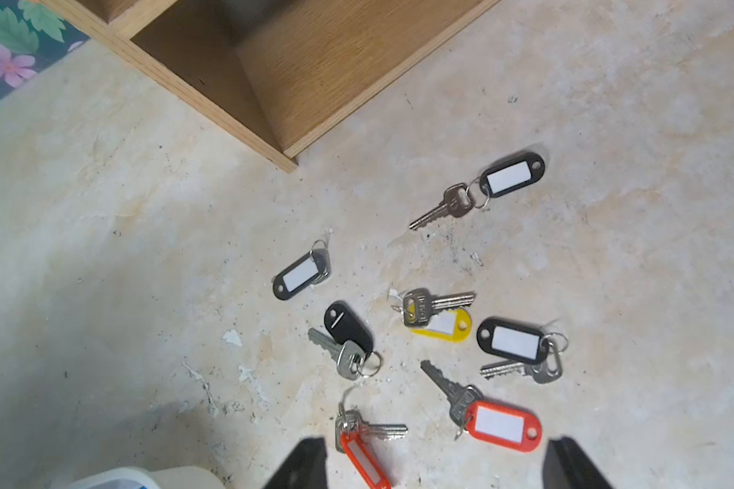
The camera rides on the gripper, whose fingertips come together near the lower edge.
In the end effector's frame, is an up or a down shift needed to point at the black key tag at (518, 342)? down
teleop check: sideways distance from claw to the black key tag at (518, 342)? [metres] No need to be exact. 0.07 metres to the right
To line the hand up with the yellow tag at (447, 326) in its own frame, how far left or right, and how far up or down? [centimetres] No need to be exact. 2 centimetres to the right, 10 centimetres down
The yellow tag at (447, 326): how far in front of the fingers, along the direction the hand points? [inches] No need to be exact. 7 inches
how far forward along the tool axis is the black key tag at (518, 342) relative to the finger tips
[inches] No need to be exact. 6 inches
